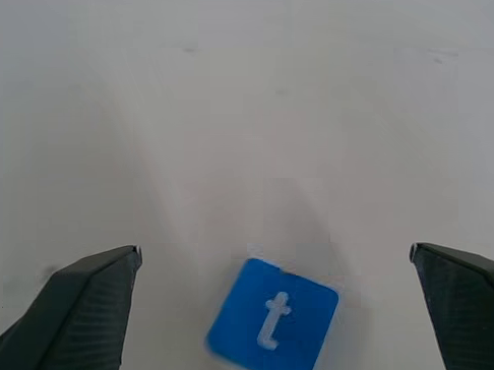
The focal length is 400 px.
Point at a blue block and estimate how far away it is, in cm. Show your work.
Position in the image: (270, 325)
Edge pixels: (223, 303), (322, 343)
Span in the image = √((322 - 223)² + (343 - 303)²) = 107 px
Real span ≈ 3.3 cm
Distance = focal length × real span / span in the image = 400 × 3.3 / 107 = 12.3 cm
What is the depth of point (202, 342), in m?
0.126
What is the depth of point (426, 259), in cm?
9.6
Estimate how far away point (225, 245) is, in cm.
14.7
